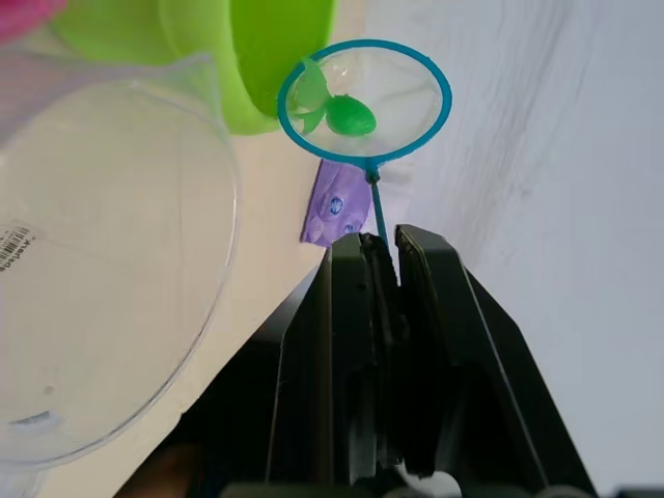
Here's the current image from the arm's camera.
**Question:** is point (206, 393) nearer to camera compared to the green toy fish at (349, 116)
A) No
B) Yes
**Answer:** B)

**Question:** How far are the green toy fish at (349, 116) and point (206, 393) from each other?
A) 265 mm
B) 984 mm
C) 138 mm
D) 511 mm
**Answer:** C)

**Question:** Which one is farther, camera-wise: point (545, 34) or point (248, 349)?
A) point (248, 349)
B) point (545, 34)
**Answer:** B)

